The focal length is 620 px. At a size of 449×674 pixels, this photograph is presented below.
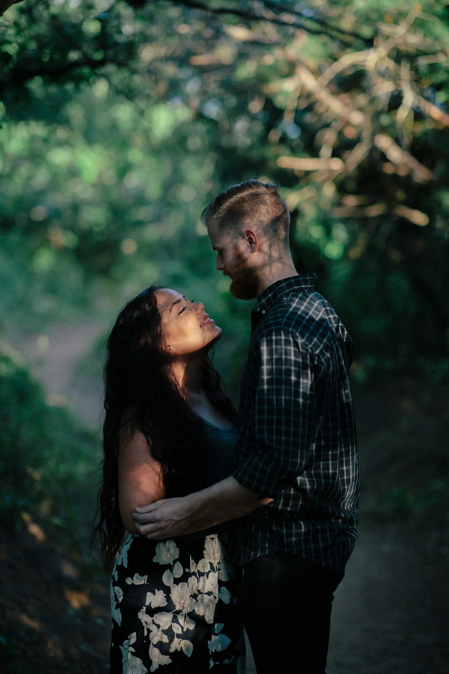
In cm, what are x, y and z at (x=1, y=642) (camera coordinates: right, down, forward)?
(-116, 159, 324)

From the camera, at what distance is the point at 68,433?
9812mm

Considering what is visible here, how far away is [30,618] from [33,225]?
9.24 meters

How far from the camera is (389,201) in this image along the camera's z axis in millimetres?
7953

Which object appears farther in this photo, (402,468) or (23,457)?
(402,468)

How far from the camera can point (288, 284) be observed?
220cm

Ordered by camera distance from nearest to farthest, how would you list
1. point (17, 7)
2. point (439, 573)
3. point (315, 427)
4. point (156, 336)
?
point (315, 427) → point (156, 336) → point (17, 7) → point (439, 573)

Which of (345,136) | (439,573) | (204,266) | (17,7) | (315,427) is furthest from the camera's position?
(204,266)

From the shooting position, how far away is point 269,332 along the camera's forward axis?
2.02 meters

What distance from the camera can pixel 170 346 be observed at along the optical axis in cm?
249

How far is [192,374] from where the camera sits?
8.68 ft

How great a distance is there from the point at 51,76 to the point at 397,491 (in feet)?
19.3

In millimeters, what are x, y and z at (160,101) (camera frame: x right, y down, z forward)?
(-699, -2556, 6758)

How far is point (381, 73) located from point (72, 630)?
568 cm

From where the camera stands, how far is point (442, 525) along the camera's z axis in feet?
21.8

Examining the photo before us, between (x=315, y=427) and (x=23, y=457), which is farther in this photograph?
(x=23, y=457)

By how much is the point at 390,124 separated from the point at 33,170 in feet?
26.7

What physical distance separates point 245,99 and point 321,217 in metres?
2.15

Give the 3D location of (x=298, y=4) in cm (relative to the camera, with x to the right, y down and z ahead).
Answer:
(75, -339, 634)

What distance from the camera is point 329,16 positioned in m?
5.64

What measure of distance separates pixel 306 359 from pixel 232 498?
19.9 inches

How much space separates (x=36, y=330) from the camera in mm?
25969

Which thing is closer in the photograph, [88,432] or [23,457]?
[23,457]
